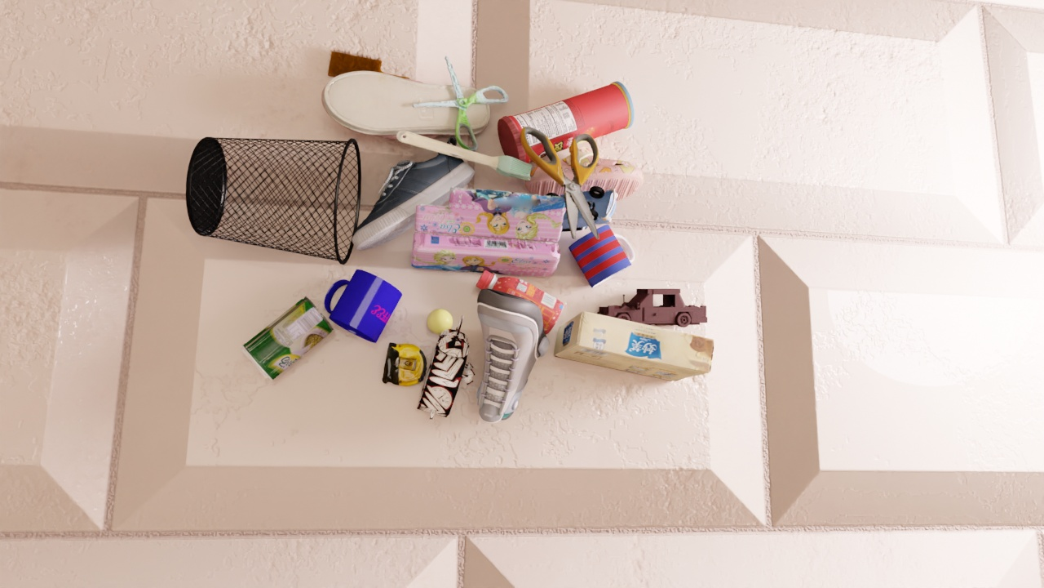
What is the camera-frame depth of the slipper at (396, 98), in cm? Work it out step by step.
Edges: (322, 98), (490, 114)
Physical span parallel to the image plane ≈ 27.3 cm
Span in pixels = sqrt((490 - 322)^2 + (114 - 98)^2) = 169 px
Focal length ≈ 750 px
Depth = focal length * physical span / span in pixels = 750 * 27.3 / 169 = 121.2 cm
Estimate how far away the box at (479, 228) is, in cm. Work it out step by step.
Edges: (414, 226), (560, 236)
Physical span parallel to the image plane ≈ 22.3 cm
Span in pixels = sqrt((560 - 414)^2 + (236 - 226)^2) = 146 px
Depth = focal length * physical span / span in pixels = 750 * 22.3 / 146 = 114.6 cm
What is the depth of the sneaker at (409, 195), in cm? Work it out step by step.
Edges: (354, 247), (470, 164)
Physical span parallel to the image plane ≈ 22.2 cm
Span in pixels = sqrt((470 - 354)^2 + (247 - 164)^2) = 143 px
Depth = focal length * physical span / span in pixels = 750 * 22.2 / 143 = 116.4 cm
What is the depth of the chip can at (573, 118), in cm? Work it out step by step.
Edges: (499, 143), (631, 103)
Physical span parallel to the image plane ≈ 22.8 cm
Span in pixels = sqrt((631 - 499)^2 + (143 - 103)^2) = 138 px
Depth = focal length * physical span / span in pixels = 750 * 22.8 / 138 = 123.9 cm
